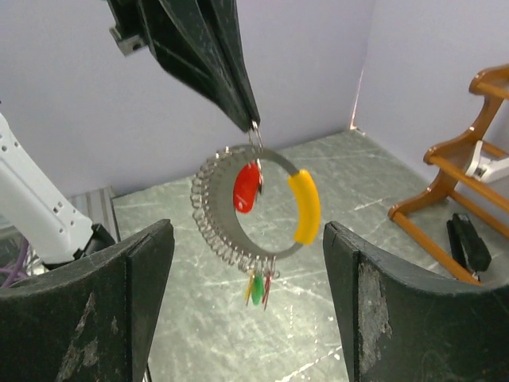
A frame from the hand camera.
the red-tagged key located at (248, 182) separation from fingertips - 7.2 centimetres
